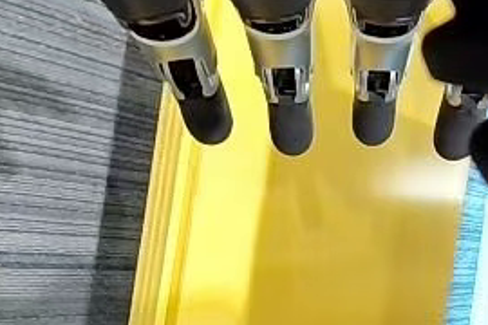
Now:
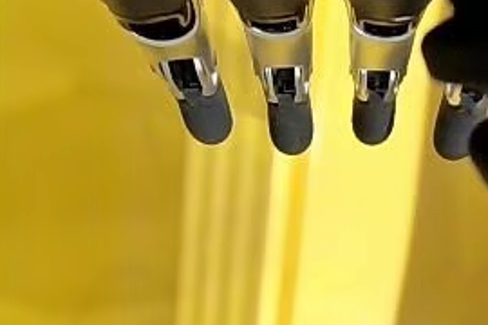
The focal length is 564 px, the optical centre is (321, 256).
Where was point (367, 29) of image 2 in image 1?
on the gripper
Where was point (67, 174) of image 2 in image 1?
out of view
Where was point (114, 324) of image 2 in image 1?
out of view
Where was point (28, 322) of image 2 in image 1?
out of view
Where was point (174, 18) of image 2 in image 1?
on the gripper
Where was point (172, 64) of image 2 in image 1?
on the gripper
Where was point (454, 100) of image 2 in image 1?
on the gripper
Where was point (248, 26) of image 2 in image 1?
on the gripper
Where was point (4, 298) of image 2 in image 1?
out of view
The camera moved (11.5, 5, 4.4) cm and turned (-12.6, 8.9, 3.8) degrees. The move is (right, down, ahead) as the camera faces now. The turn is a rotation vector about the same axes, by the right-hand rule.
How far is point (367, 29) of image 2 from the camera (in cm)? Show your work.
In image 1: it moves with the camera, so can't triangulate
Depth by eye ≈ 13.0 cm
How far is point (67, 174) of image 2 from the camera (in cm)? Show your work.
In image 1: out of view, so can't triangulate
Depth by eye ≈ 50.8 cm
